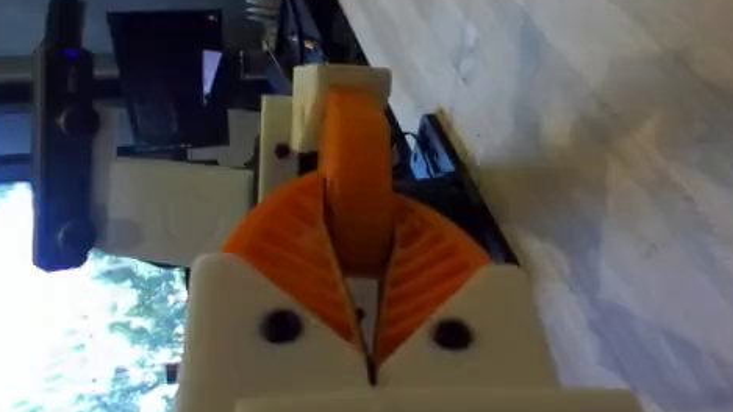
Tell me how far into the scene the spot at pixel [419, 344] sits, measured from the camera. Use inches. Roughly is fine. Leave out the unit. 5
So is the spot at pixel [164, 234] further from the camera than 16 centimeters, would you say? Yes.
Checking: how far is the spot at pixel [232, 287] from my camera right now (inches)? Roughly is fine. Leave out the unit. 6
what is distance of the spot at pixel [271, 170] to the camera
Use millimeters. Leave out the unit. 290
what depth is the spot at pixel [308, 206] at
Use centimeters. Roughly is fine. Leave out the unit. 18
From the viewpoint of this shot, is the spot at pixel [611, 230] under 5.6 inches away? No.
